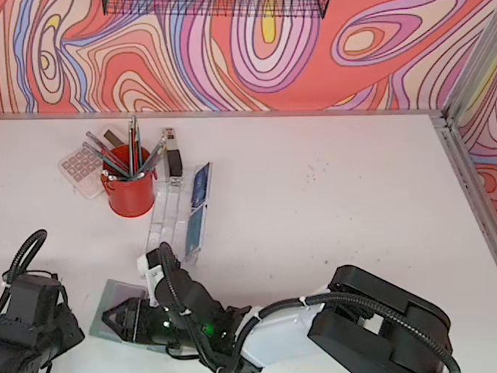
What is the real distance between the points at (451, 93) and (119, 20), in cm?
78.3
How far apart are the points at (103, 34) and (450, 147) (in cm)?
81.4
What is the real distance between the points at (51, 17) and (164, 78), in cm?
28.0
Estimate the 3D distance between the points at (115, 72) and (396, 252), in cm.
68.9
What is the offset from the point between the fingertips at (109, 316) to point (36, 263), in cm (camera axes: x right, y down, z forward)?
-9.2, -10.9, -11.5
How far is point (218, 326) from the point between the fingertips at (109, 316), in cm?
22.2
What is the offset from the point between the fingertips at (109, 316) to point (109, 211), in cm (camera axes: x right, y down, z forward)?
-2.2, -16.0, 17.9
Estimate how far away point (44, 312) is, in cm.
69.9
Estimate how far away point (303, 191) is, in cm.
111.0
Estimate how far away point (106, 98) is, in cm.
124.8
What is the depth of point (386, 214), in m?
1.066
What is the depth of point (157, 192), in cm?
110.0
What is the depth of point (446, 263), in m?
1.000
